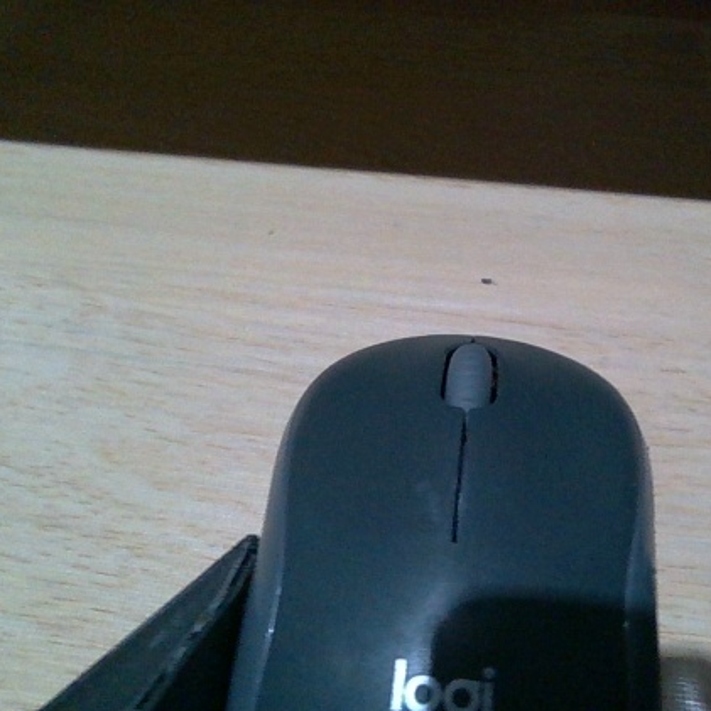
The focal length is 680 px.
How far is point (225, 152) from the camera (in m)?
0.165
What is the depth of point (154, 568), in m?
0.113
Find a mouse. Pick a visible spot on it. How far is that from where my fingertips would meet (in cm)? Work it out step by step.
Where the fingertips would meet: at (497, 564), depth ≈ 10.0 cm
Mouse: at (463, 559), depth ≈ 8.3 cm
Forward = object depth - fingertip depth = 8.3 - 10.0 = -1.7 cm
Right of the fingertips ≈ -0.6 cm
Down from the fingertips ≈ -0.4 cm
Total distance = sqrt(forward^2 + right^2 + down^2) = sqrt((-1.7)^2 + (-0.6)^2 + (-0.4)^2) = 1.8 cm
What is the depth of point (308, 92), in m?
0.176
